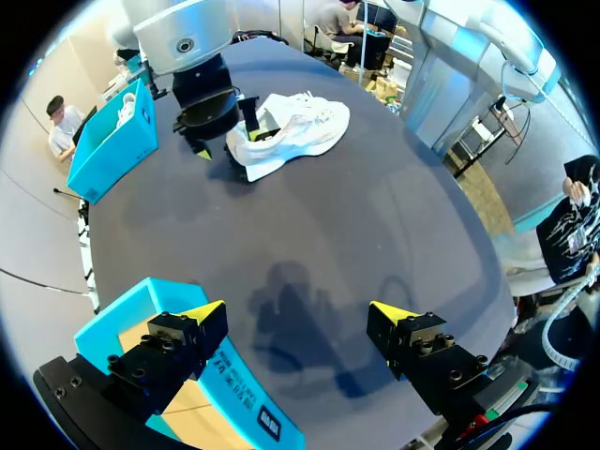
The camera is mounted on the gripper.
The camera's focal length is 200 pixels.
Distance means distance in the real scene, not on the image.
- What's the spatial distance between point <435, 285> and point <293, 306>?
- 28.6 centimetres
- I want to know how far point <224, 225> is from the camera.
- 35.4 centimetres
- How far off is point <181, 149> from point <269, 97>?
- 26.7 centimetres
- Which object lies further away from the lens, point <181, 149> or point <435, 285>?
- point <181, 149>
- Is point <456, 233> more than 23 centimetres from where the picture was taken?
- yep
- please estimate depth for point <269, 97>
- 32.0 centimetres
